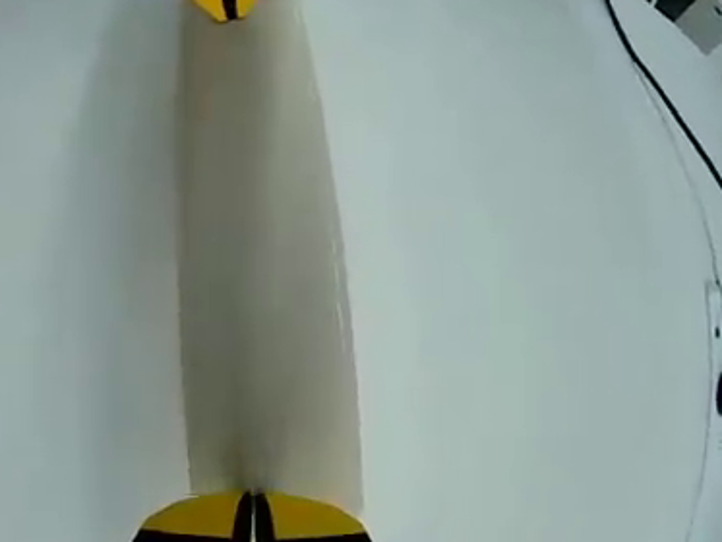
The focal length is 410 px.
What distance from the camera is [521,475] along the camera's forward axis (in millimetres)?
169

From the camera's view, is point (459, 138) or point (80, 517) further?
point (459, 138)

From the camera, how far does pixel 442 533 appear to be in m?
0.152

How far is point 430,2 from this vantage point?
0.231m

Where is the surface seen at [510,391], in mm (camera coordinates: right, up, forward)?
(72, -53, 175)

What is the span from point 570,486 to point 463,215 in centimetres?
15.1

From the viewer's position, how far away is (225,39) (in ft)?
0.561

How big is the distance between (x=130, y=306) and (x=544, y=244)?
0.199m

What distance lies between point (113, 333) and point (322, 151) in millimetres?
117

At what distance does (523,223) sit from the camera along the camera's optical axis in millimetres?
200

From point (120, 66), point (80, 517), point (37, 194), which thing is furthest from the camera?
point (120, 66)

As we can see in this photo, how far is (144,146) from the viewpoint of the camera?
156 mm

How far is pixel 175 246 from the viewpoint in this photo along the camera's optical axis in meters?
0.150

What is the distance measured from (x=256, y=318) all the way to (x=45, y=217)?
105 millimetres

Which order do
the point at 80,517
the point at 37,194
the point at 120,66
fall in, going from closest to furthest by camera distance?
1. the point at 80,517
2. the point at 37,194
3. the point at 120,66

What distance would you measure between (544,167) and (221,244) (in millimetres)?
182

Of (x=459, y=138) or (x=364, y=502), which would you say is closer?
(x=364, y=502)

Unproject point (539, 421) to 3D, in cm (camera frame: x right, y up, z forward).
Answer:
(9.1, -6.8, 17.7)

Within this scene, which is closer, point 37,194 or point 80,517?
point 80,517

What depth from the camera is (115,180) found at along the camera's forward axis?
0.149 meters

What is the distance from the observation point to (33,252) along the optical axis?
0.131 meters

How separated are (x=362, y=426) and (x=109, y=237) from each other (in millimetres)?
129

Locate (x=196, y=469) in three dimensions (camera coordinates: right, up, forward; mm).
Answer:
(-58, -74, 129)
